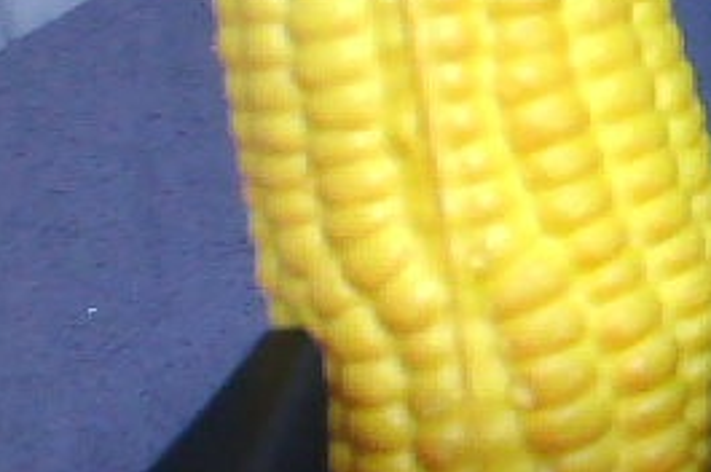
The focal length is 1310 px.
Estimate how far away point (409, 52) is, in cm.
10.7
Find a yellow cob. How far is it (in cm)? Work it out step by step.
Location: (484, 186)
Edges: (246, 173), (699, 101)
Apparent span = sqrt((699 - 246)^2 + (173 - 101)^2) = 459 px
Real span ≈ 4.1 cm
Depth = focal length * real span / apparent span = 1310 * 4.1 / 459 = 11.7 cm
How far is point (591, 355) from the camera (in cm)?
10.8
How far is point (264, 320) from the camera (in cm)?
61.4
